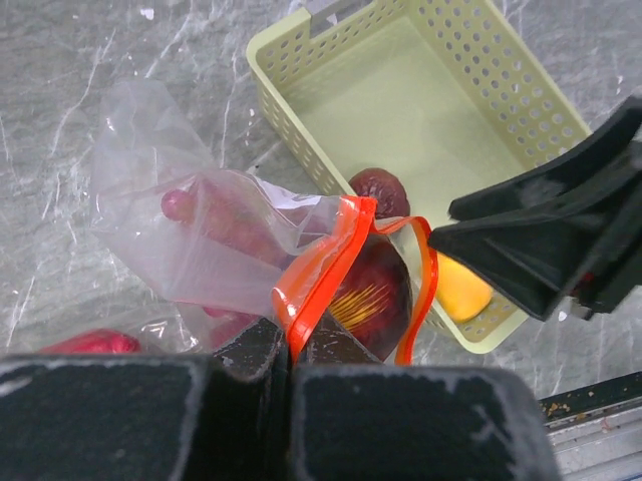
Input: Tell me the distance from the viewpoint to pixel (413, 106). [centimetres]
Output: Along the camera's viewing axis, pixel (413, 106) is 39.7 centimetres out.
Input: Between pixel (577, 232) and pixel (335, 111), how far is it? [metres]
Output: Pixel (335, 111) and pixel (577, 232) are 0.252 metres apart.
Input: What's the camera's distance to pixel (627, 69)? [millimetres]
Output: The distance from the camera to pixel (627, 69) is 453 millimetres.
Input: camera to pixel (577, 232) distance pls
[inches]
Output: The camera is separated from pixel (577, 232) by 7.6 inches.
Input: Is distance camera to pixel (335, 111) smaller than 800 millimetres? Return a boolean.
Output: true
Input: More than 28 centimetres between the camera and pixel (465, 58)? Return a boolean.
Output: true
